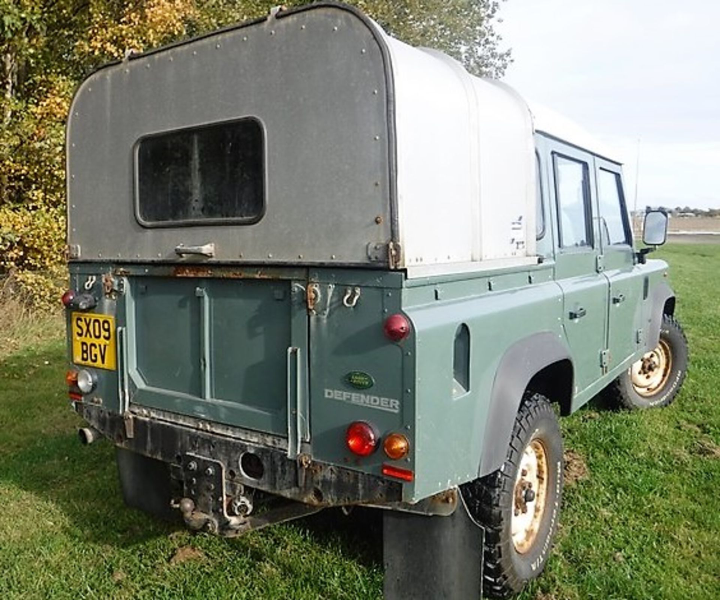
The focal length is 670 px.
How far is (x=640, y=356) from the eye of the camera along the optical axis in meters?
5.15

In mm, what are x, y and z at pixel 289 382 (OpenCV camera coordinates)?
(-280, 328, 2688)

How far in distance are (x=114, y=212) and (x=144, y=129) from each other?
454mm

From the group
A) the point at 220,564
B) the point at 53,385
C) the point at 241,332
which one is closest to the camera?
the point at 241,332

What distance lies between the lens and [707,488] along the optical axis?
437 centimetres

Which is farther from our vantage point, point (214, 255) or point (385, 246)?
point (214, 255)

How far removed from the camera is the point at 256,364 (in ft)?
9.41

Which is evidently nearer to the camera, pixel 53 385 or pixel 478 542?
pixel 478 542

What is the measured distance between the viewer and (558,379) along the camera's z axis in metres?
3.71

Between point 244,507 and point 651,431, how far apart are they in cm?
377

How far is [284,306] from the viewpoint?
9.06ft

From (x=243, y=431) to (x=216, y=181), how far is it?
1.11m

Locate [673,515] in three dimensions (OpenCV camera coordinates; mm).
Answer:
(1848, 1271, 3973)

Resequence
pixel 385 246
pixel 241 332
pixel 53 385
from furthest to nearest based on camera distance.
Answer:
pixel 53 385, pixel 241 332, pixel 385 246

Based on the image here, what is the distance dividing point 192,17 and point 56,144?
11.6 ft

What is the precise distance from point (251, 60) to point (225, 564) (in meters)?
2.45

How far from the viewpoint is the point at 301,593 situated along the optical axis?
3.16 meters

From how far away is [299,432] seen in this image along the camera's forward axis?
2.68m

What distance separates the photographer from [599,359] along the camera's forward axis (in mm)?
4230

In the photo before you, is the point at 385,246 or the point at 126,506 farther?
the point at 126,506

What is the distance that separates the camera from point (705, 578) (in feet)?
10.9

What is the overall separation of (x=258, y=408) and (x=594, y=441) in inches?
127

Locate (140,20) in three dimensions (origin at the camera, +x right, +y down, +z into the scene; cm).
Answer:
(-332, -422, 1020)
